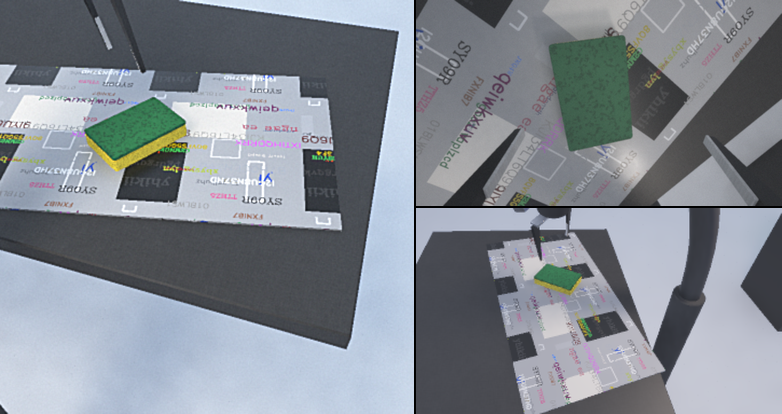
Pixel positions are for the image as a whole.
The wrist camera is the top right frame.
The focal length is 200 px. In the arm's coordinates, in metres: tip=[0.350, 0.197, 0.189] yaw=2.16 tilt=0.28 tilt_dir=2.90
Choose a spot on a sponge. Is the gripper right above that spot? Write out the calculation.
Sponge: pixel (592, 90)
Spot straight below the gripper: (589, 94)
Offset right in the picture ≈ 0.003 m
Offset up in the picture ≈ 0.004 m
Picture right, in the arm's axes = (cos(yaw), sin(yaw)) = (cos(2.16), sin(2.16)) = (-0.556, 0.831)
Picture up, in the arm's axes = (-sin(yaw), cos(yaw)) = (-0.831, -0.556)
Move = offset right × picture right + offset up × picture up = 0.003 × (-0.556, 0.831) + 0.004 × (-0.831, -0.556) = (-0.005, 0.000) m
Target = tip + move = (0.350, 0.197) + (-0.005, 0.000) = (0.345, 0.197) m
Distance to move = √((-0.005)² + 0.000²) = 0.005 m
Lined up (within 0.02 m)? 0.005 < 0.02, so yes
